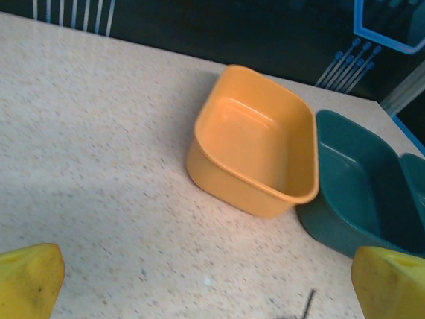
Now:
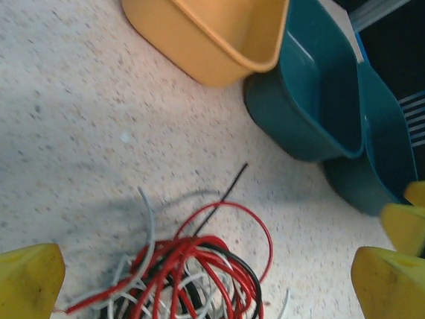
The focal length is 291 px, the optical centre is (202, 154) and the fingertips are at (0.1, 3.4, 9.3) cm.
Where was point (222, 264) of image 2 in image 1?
out of view
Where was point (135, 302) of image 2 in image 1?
out of view
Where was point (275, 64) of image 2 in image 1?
[318, 191]
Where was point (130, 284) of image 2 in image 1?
out of view
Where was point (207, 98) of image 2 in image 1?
[266, 227]
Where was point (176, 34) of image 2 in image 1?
[231, 188]
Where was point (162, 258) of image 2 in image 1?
out of view
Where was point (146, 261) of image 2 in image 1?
out of view
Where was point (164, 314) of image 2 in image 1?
out of view
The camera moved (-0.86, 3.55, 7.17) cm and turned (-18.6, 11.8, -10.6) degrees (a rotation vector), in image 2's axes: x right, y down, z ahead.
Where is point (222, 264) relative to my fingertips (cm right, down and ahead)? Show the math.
Match in image 1: out of view, so can't triangulate
Depth by eye ≈ 18.8 cm
Right of the camera = (x − centre x) × depth / focal length = (222 − 202) × 18.8 / 291 = 1.3 cm
Down from the camera = (y − centre y) × depth / focal length = (264 − 154) × 18.8 / 291 = 7.1 cm
Offset = (right, down, depth) − fingertips = (1.3, 7.1, 18.8) − (0.1, 3.4, 9.3) = (1.2, 3.7, 9.5) cm
Would the fingertips close on that exact spot? no
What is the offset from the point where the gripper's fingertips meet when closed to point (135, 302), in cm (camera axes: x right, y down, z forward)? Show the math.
Match in image 1: out of view, so can't triangulate
Depth by eye ≈ 16.9 cm
Right of the camera = (x − centre x) × depth / focal length = (135 − 202) × 16.9 / 291 = -3.9 cm
Down from the camera = (y − centre y) × depth / focal length = (302 − 154) × 16.9 / 291 = 8.6 cm
Offset = (right, down, depth) − fingertips = (-3.9, 8.6, 16.9) − (0.1, 3.4, 9.3) = (-4.0, 5.2, 7.6) cm
Would the fingertips close on that exact spot? no
